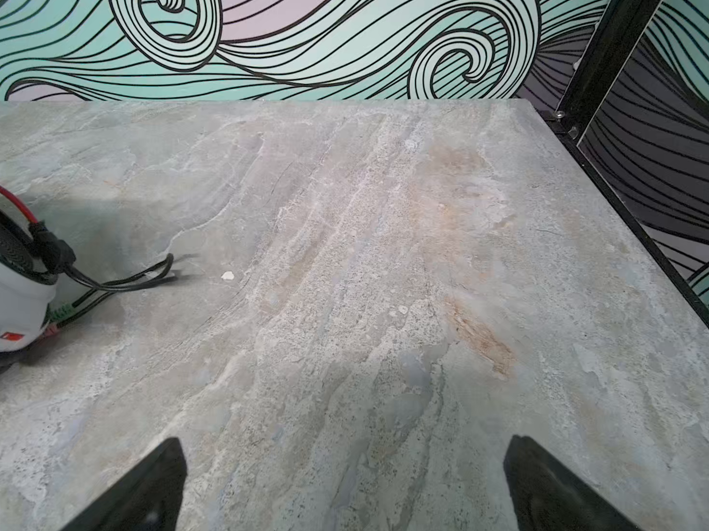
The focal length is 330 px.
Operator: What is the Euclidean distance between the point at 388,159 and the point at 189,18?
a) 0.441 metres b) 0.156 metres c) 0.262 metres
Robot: c
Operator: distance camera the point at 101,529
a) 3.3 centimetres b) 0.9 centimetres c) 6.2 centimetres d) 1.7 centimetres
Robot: c
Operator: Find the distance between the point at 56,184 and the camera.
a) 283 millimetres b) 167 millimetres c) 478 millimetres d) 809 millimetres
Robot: a
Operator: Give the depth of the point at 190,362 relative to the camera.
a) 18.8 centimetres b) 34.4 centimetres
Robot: a
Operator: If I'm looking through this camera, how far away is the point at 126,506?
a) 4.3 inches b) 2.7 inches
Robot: b
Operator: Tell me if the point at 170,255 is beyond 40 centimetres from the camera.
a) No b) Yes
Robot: a
